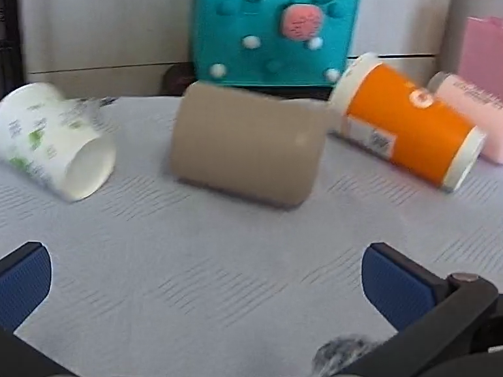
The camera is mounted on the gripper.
A bar sliding in from the left side of the image would reach which one last, the tan cup @ (x=236, y=141) or the white printed cup @ (x=40, y=132)?
the tan cup

After a horizontal flip of the picture, would the tan cup @ (x=236, y=141) sit further to the right or left than the white printed cup @ (x=40, y=132)?
left

